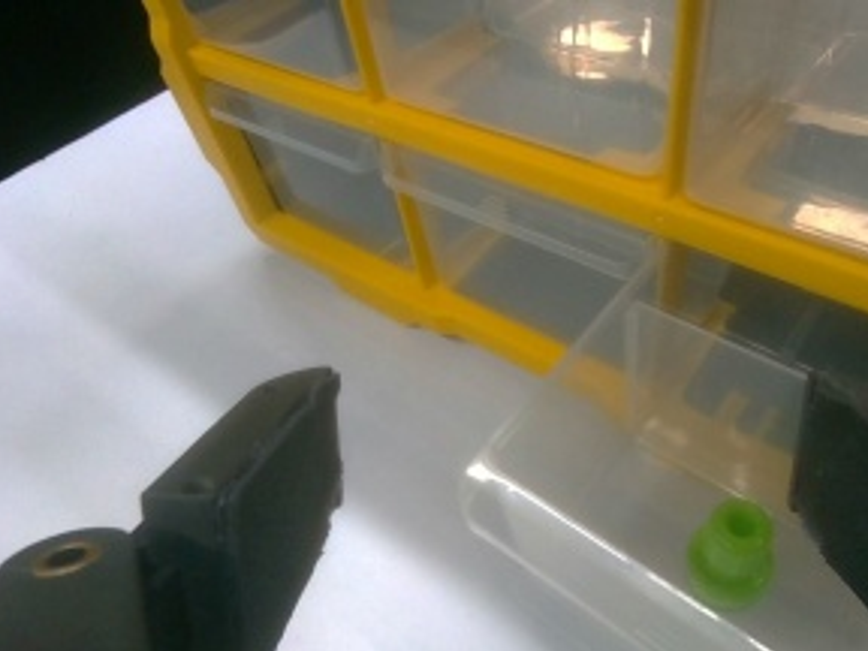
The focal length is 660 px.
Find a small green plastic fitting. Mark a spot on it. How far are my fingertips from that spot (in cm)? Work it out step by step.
Where the fingertips would meet: pixel (557, 399), depth: about 11.2 cm
Small green plastic fitting: pixel (730, 547), depth: about 18.6 cm
Ahead = object depth - fingertip depth = 18.6 - 11.2 = 7.4 cm
Right of the fingertips: about 5.5 cm
Down from the fingertips: about 4.6 cm
Total distance = sqrt(ahead^2 + right^2 + down^2) = sqrt(7.4^2 + 5.5^2 + 4.6^2) = 10.3 cm
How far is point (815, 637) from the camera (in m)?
0.219
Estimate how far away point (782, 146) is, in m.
0.161
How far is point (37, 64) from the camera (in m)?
0.520
